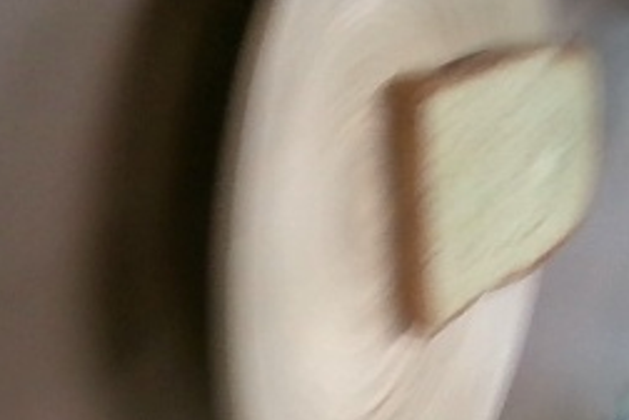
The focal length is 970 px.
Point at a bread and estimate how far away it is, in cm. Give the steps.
Position in the image: (500, 128)
Endpoints: (492, 51), (501, 283)
Size in pixels = sqrt((501 - 492)^2 + (283 - 51)^2) = 232 px
Physical size: about 11.0 cm
Depth = focal length * physical size / size in pixels = 970 * 11.0 / 232 = 46.0 cm
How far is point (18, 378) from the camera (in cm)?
27.0
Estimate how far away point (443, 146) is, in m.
0.400
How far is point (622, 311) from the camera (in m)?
0.954
